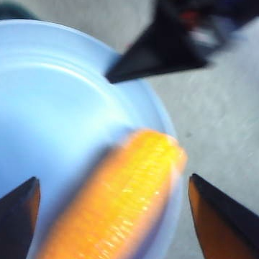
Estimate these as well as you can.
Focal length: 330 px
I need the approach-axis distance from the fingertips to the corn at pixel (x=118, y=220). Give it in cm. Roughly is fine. About 8 cm
